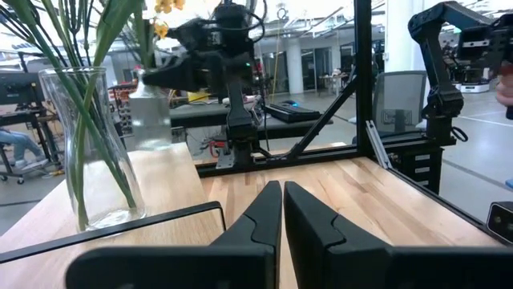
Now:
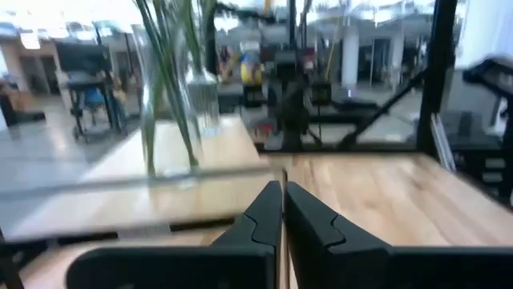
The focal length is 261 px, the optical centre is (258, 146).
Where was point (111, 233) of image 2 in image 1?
out of view
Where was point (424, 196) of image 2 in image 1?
[368, 198]
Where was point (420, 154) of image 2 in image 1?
[362, 158]
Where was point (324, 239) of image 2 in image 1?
on the gripper
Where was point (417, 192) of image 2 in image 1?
[362, 195]
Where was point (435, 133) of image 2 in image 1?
[371, 136]
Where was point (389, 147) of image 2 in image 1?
[334, 153]
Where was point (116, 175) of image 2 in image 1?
[40, 232]
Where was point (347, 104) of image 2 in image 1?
[293, 114]
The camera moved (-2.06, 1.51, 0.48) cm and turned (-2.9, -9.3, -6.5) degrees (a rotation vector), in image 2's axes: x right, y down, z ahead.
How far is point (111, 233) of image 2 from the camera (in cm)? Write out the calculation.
Same point in image 1: out of view, so can't triangulate
Estimated depth ≈ 18.3 cm
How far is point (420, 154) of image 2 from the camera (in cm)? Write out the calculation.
Same point in image 1: (362, 158)
Lens distortion: small
With the camera's turn undone = (362, 158) rotated by (2.9, 9.3, 6.5) degrees = (413, 160)
Shift in x = 413 − 420 = -7 px, too small to triangulate
Estimated depth ≈ 73.3 cm
